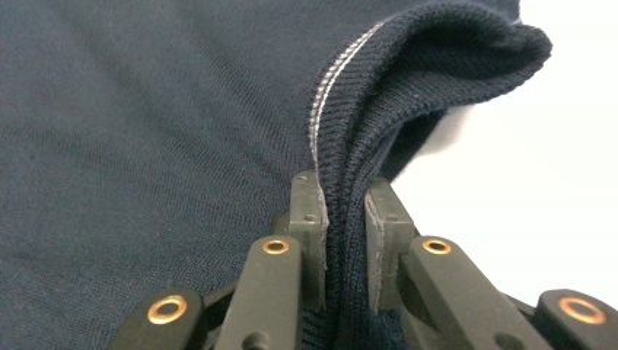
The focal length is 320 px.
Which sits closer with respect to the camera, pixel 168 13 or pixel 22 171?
pixel 22 171

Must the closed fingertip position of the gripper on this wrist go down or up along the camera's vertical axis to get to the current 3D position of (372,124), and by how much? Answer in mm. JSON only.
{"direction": "up", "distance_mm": 23}

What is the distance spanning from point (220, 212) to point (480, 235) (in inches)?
3.55

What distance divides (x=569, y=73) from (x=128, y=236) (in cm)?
18.2

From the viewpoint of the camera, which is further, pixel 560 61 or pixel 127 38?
pixel 127 38

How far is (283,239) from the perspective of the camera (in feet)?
0.24

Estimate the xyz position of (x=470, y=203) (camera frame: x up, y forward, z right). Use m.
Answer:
(-0.010, 0.115, 0.059)

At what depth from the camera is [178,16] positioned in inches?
6.80

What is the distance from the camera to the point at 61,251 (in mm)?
119

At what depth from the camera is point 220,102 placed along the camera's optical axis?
13.5 cm

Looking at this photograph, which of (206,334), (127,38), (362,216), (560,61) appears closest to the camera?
(206,334)

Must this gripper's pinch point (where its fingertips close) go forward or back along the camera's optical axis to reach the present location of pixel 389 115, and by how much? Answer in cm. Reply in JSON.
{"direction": "back", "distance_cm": 2.4}

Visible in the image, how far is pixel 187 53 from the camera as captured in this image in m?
0.16

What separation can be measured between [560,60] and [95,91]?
22.1 cm

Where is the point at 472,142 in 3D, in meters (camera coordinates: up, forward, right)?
(0.013, 0.123, 0.065)

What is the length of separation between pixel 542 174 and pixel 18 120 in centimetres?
24.9

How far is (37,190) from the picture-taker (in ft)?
0.47

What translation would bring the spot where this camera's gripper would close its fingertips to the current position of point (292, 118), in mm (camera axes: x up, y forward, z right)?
(29, 3, -15)

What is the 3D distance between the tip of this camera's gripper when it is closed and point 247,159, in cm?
3.4

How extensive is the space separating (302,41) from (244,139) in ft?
0.18

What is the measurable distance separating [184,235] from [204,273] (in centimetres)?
1.7

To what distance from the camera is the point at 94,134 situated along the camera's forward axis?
153mm

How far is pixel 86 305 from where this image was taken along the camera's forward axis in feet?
0.34

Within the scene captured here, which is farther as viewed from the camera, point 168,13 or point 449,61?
point 168,13

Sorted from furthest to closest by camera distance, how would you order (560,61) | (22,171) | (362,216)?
(22,171) → (560,61) → (362,216)

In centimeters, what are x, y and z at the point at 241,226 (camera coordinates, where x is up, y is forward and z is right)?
(-1.6, 10.0, -2.1)

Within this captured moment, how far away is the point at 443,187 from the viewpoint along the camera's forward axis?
4.69 inches
